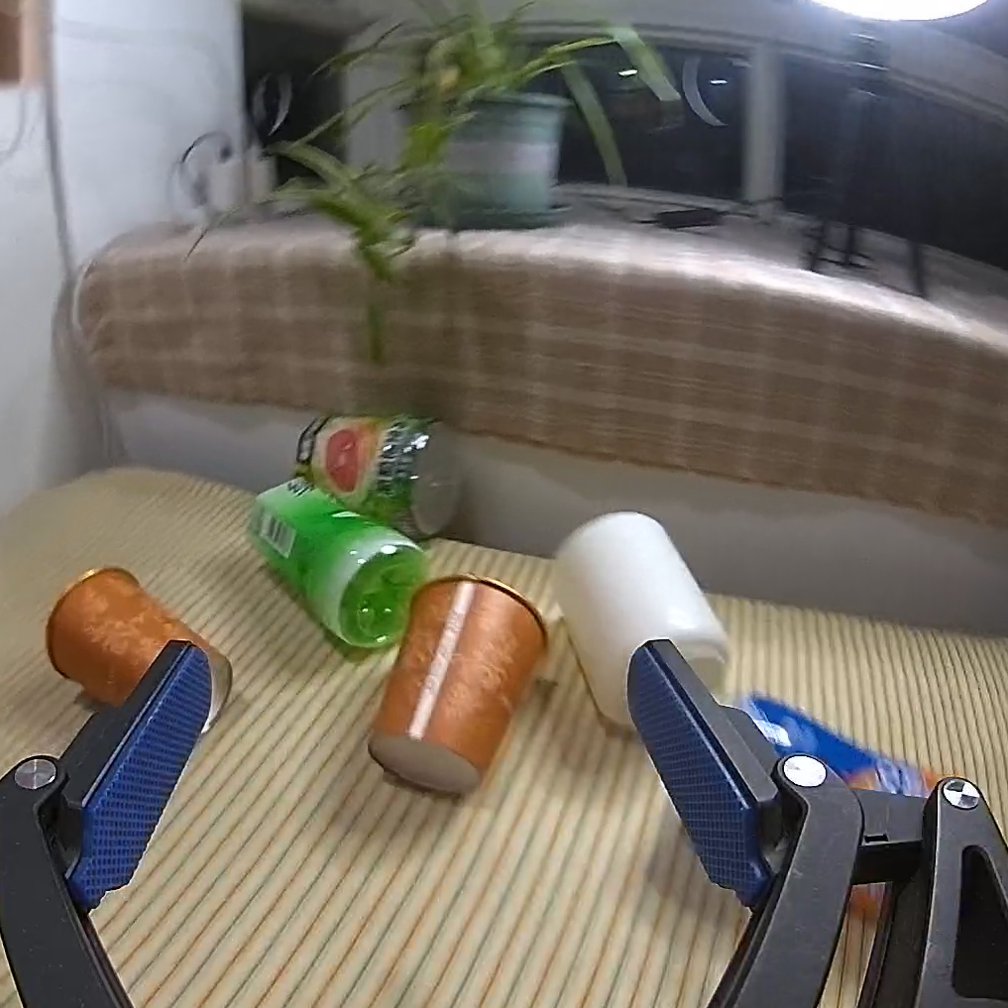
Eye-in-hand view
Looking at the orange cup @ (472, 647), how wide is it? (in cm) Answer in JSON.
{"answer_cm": 5.9}
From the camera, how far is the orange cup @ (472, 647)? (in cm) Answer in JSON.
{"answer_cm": 25.7}
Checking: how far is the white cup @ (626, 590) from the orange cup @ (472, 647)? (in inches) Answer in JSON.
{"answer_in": 3.2}
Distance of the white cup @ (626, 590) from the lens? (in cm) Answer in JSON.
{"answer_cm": 27.6}
